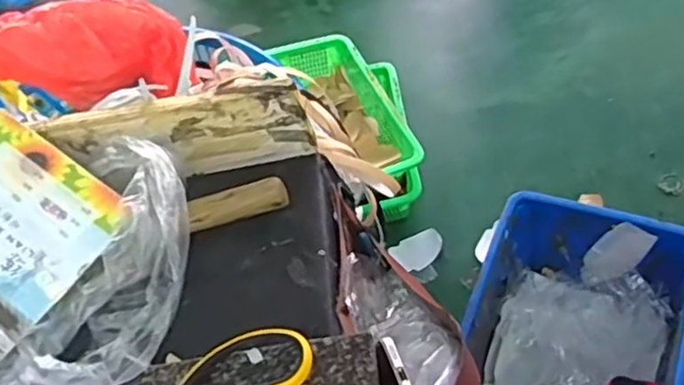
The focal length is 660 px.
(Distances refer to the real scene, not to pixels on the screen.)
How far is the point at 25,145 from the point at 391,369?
0.330 m

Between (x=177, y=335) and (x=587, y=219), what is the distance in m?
0.531

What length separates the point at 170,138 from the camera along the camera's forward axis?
0.584 metres

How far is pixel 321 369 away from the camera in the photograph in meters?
0.475

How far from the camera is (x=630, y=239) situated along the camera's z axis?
31.94 inches

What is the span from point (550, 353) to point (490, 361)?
8.6 cm

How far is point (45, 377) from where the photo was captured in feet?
1.620

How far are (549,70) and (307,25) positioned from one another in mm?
650

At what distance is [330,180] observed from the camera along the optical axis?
1.972 feet

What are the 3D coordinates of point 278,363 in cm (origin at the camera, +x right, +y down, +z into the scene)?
(-4.2, 12.4, 48.6)

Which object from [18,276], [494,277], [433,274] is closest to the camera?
[18,276]

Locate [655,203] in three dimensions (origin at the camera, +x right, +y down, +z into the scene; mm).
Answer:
(642, 22, 1261)

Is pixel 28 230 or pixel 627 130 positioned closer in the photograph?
pixel 28 230

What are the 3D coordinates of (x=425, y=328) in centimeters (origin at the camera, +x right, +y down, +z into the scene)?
(7.4, 11.7, 56.1)

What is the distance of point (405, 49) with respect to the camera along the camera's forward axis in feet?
5.887

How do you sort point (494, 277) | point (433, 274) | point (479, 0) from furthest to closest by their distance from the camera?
point (479, 0) > point (433, 274) > point (494, 277)

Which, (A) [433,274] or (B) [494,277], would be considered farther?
(A) [433,274]

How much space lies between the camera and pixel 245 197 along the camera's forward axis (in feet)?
1.808

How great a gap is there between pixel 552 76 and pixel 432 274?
568 millimetres

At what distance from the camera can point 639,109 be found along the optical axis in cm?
134.4

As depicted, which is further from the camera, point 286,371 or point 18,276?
point 18,276

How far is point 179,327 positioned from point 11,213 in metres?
0.148

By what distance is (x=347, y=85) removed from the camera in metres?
1.444
